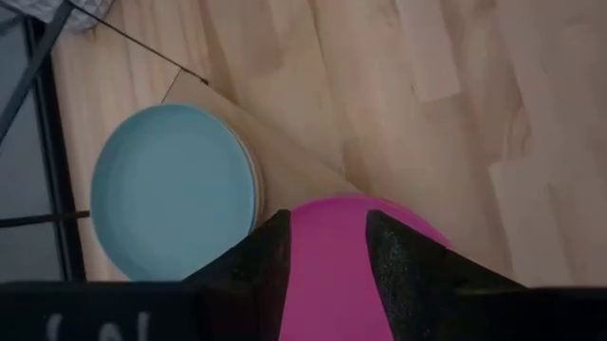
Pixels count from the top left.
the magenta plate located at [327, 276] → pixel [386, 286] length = 7.2in
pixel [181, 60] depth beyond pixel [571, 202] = 4.0in
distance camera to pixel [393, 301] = 3.3in
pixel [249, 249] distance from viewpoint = 2.9in
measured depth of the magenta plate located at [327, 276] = 10.3in
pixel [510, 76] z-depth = 12.2in
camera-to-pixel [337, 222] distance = 10.0in
